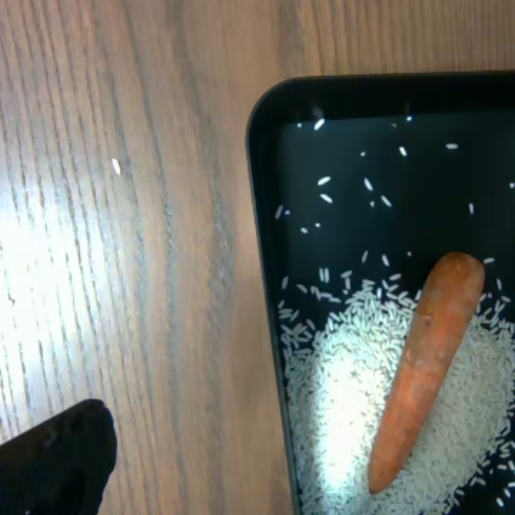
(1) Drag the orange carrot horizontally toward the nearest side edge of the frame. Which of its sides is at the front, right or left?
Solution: right
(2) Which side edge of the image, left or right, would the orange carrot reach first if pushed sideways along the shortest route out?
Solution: right
